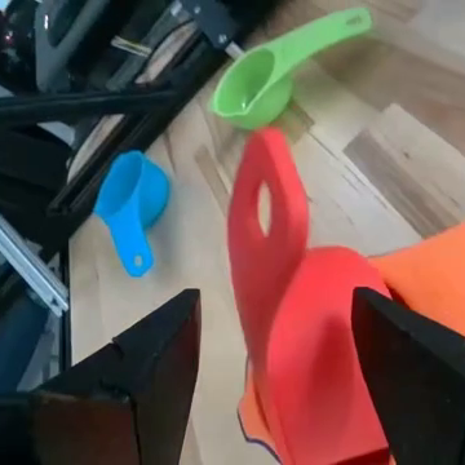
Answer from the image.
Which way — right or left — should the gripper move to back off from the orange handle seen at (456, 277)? left
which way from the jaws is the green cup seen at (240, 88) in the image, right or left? left
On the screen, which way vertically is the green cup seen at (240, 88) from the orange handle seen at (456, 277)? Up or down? up
